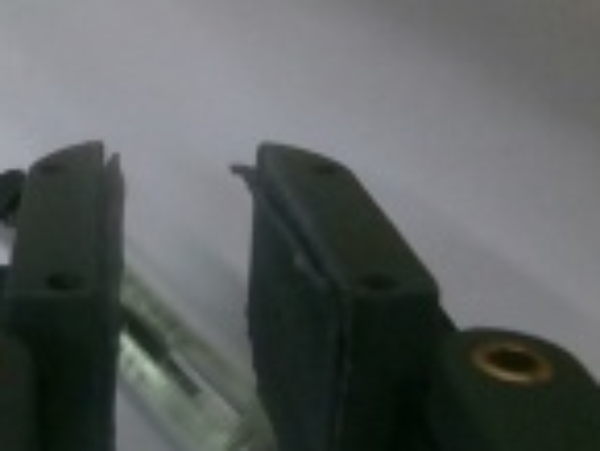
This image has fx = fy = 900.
Under 32mm from the camera, the point at (552, 370)? Yes or no? No.
How far is the point at (167, 312) from where the picture was taken? Tell me briefly. Looks like 106mm.
Of the point at (14, 167) and the point at (84, 312), which one is farther from the camera? Tell me briefly. I think the point at (14, 167).
Guess how far the point at (403, 304) is from the lens. Tell me briefly. I'd estimate 75mm.
the point at (544, 171) further from lens than the point at (22, 333)
Yes or no? Yes.
Find the real distance, not the image one, between the point at (167, 312) and the point at (14, 167). Tell me briefly. Just about 47mm.
